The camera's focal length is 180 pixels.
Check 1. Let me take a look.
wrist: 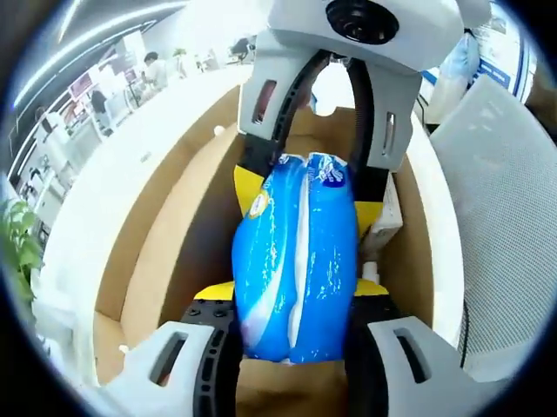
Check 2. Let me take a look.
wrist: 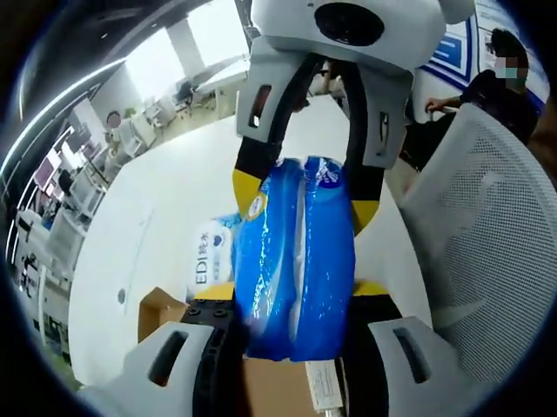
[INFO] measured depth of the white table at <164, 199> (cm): 42.6
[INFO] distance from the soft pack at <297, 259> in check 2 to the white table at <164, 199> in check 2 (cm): 47.8
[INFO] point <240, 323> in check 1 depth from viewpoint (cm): 7.3
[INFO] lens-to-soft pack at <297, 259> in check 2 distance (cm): 8.7
